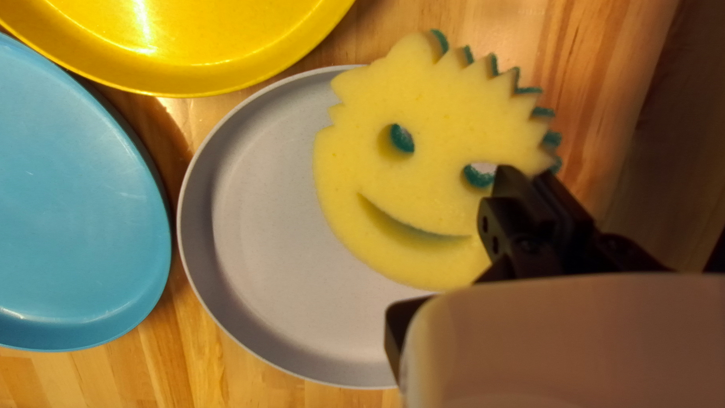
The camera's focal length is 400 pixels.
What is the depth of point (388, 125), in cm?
15.6
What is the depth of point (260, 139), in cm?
25.9
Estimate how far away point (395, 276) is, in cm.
17.5
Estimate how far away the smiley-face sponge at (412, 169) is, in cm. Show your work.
Real size: about 9.5 cm
Edge pixels: (355, 255), (489, 55)
Apparent size = sqrt((489 - 355)^2 + (255 - 55)^2) = 241 px
Depth = focal length * real size / apparent size = 400 * 9.5 / 241 = 15.8 cm
